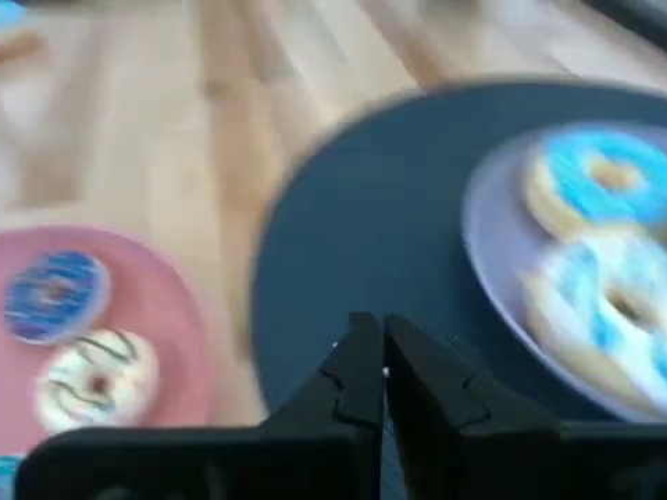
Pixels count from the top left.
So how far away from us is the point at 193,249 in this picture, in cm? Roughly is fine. 26 centimetres
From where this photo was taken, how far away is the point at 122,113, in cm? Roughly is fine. 36 centimetres
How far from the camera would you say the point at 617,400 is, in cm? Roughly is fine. 17 centimetres
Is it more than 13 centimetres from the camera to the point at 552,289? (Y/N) Y
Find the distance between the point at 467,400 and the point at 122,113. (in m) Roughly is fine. 0.38 metres
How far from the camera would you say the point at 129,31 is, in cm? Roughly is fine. 47 centimetres
